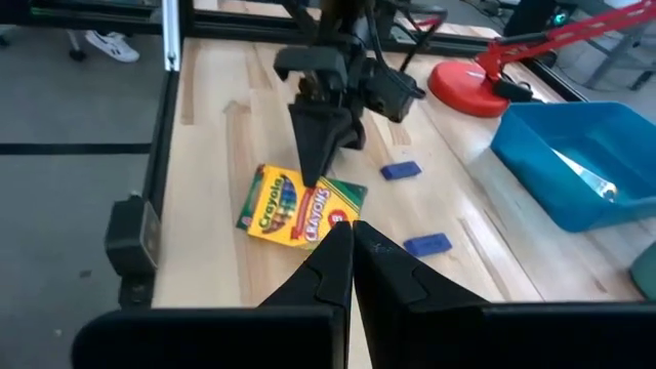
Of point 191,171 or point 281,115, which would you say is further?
point 281,115

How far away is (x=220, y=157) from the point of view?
1.268 feet

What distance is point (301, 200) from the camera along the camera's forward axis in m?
0.320

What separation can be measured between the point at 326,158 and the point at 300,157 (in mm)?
24

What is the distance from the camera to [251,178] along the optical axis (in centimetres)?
37.4

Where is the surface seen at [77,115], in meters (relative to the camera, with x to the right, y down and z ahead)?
(-1.139, -0.318, 1.524)

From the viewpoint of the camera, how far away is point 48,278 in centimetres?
102.8

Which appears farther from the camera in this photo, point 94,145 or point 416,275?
point 94,145

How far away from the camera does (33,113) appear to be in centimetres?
148.3

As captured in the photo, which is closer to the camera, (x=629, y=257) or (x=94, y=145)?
(x=629, y=257)

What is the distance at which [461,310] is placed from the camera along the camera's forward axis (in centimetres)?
4.4

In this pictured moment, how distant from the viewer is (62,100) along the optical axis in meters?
1.568

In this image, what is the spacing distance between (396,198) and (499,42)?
0.342 meters

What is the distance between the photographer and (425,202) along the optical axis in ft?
1.318

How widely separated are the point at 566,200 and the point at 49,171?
1627mm

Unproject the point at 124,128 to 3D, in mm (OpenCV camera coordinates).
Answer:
(-919, -256, 1524)

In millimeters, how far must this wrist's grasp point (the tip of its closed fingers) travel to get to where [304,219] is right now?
209

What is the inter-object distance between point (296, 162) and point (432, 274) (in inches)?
13.46

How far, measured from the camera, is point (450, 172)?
44.8cm

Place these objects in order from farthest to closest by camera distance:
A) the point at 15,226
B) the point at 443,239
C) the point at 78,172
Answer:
the point at 78,172 → the point at 15,226 → the point at 443,239

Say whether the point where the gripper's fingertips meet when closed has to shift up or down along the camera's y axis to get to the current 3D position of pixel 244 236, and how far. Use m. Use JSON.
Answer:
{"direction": "down", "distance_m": 0.031}

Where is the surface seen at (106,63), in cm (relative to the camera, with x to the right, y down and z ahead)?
(-121.3, -67.2, 183.6)

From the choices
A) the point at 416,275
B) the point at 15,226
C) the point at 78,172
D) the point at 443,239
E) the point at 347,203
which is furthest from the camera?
the point at 78,172

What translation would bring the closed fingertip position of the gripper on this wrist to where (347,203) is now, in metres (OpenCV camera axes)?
(0.011, -0.001, 0.212)

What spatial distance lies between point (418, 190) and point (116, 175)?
4.356 feet

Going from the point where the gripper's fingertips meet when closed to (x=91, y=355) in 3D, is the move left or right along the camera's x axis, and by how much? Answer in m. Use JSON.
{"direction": "left", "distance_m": 0.035}
